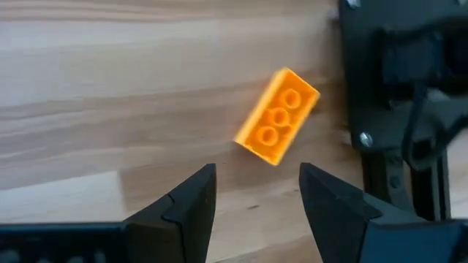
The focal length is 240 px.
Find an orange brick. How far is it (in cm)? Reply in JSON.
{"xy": [276, 116], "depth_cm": 17.3}
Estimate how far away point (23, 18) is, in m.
0.152
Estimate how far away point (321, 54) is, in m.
0.200
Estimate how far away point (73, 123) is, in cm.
16.2
